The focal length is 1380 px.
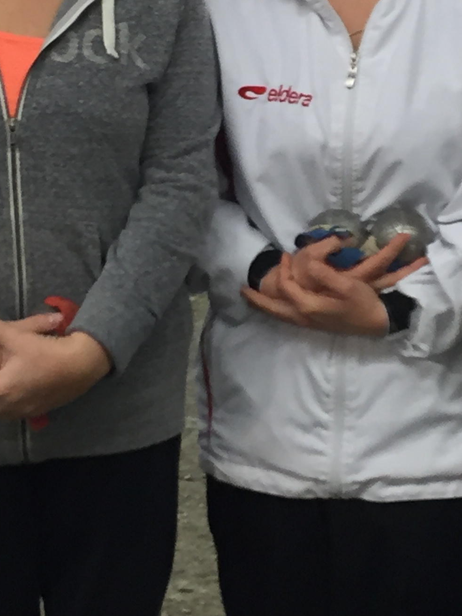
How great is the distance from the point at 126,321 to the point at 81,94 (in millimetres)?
250

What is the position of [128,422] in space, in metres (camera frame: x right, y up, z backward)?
(-0.12, -0.13, -1.59)

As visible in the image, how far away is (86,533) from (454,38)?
0.71 meters

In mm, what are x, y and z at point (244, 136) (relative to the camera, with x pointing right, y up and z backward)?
(16, 203, -1618)

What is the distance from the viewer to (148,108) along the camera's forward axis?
1.53 m

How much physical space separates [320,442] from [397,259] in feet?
0.76

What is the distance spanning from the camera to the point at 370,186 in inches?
62.1

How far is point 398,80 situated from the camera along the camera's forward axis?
1.55m

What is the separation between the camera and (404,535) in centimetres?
161

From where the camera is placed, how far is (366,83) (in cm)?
156

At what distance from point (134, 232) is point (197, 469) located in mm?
2020

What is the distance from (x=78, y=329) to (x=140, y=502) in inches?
10.0

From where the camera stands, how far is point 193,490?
11.0 ft

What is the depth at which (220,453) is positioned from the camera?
1.68 m

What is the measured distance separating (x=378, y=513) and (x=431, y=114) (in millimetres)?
462

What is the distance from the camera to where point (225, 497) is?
1699 millimetres

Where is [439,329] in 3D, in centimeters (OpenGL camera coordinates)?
(24, -2, -156)

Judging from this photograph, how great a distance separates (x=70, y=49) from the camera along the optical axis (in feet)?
4.88
